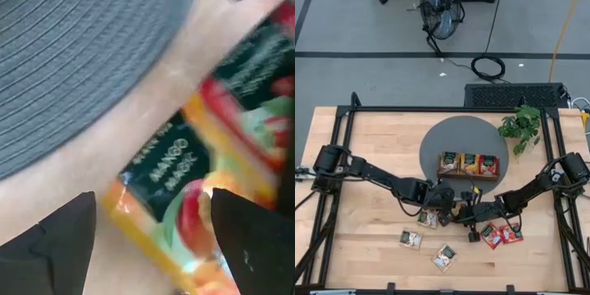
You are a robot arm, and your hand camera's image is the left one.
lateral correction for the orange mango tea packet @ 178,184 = right by 1.1 centimetres
